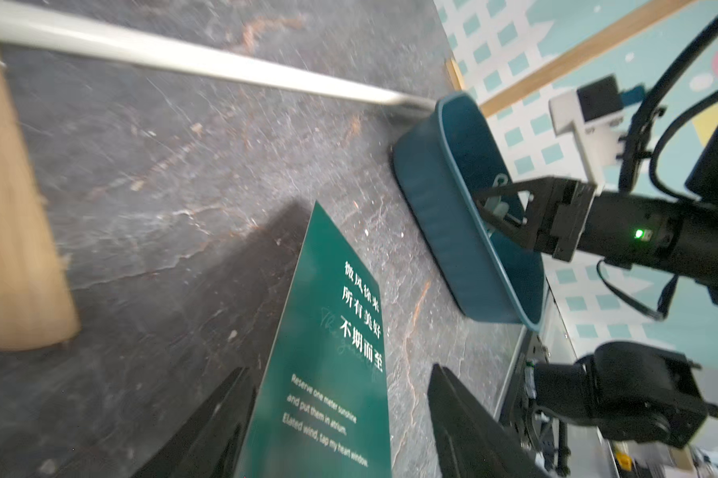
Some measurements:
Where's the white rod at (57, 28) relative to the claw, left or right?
left

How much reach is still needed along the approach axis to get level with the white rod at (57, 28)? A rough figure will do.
8 centimetres

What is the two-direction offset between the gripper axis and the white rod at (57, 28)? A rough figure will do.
12 centimetres to the left / 11 centimetres up

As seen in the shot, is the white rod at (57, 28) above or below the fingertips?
above

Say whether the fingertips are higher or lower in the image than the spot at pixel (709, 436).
higher

